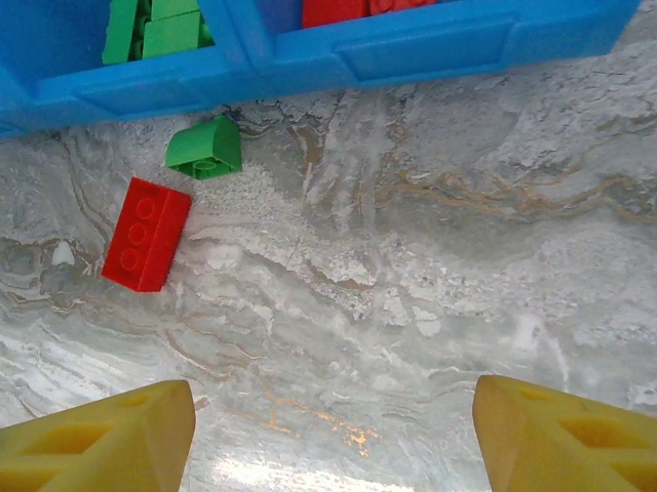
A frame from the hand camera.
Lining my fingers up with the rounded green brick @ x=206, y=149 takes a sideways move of 0.067 m to the left.
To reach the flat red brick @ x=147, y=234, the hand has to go left.
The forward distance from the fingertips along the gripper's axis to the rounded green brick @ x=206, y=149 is 0.151 m.
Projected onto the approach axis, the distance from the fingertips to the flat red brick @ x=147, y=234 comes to 0.149 m.
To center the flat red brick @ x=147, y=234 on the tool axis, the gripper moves 0.109 m to the left and 0.023 m down.
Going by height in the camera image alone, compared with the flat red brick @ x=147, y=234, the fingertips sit lower.
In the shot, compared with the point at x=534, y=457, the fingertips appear higher.
